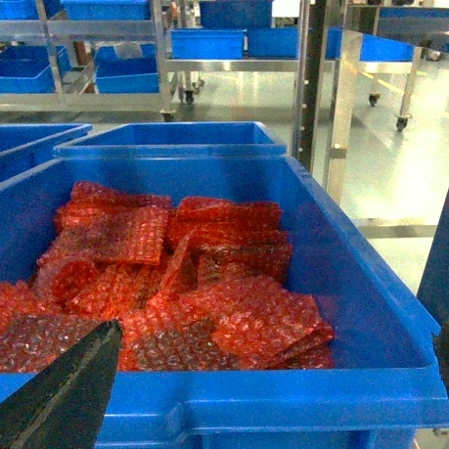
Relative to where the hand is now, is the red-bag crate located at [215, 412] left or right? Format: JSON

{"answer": "left"}

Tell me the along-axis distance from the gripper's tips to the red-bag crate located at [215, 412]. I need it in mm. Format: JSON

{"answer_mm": 14}

